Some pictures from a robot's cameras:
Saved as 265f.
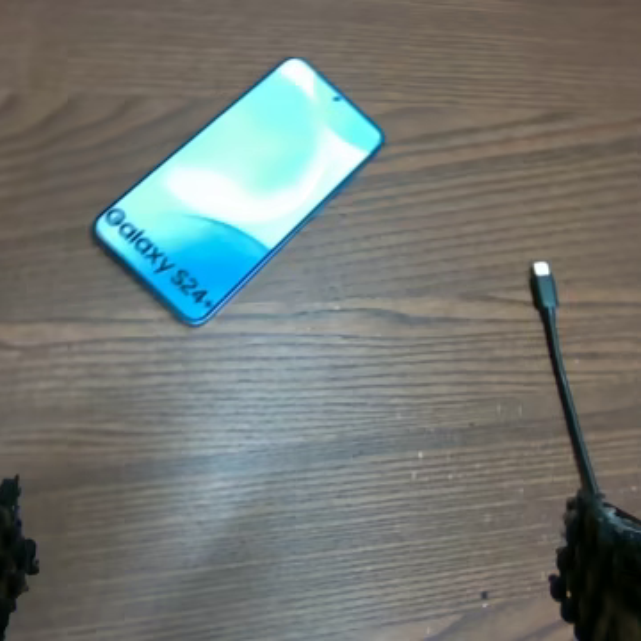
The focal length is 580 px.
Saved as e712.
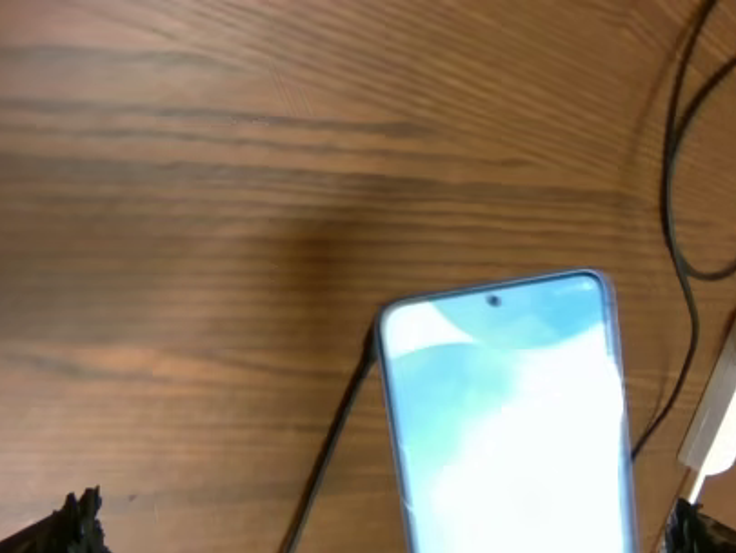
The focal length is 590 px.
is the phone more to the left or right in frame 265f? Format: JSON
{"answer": "left"}
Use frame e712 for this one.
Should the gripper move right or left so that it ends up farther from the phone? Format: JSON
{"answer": "left"}
